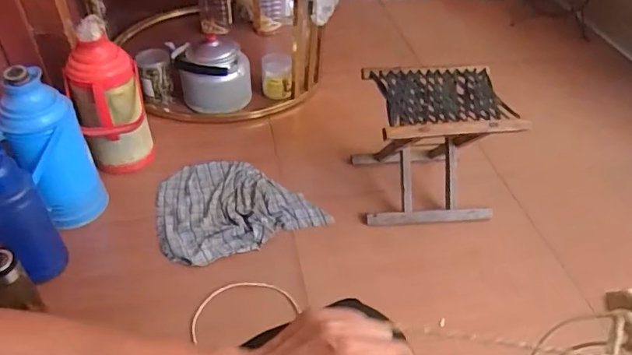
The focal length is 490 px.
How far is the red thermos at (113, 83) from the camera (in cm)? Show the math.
Edges: (88, 15), (123, 173)
Real size across the view ≈ 39.3 cm
Apparent size = √((123 - 88)² + (173 - 15)²) = 162 px
Distance from the camera = focal length × real size / apparent size = 490 × 39.3 / 162 = 118.9 cm
